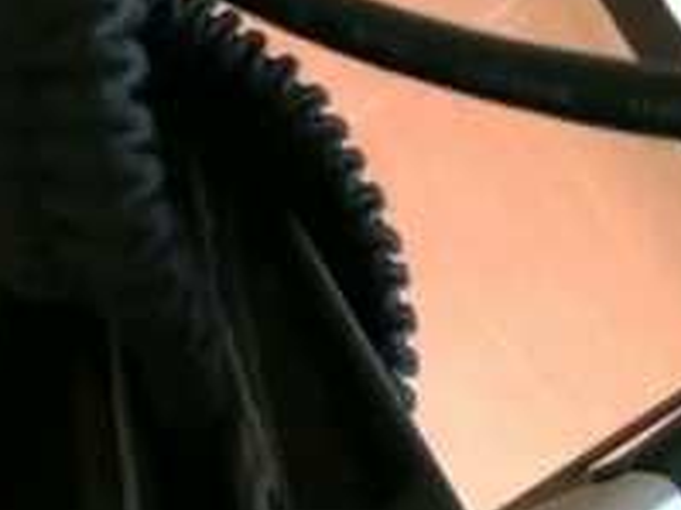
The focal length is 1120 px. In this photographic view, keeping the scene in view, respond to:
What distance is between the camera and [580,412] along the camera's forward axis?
1.51 meters

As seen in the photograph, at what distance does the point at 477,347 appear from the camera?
57.21 inches

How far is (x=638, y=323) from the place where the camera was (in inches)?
61.56

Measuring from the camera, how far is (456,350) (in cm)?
143.6

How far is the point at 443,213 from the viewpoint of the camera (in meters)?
1.45

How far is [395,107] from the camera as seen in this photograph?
4.692 feet

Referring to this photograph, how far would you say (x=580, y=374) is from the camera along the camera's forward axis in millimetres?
1516

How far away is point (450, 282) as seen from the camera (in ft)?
4.74
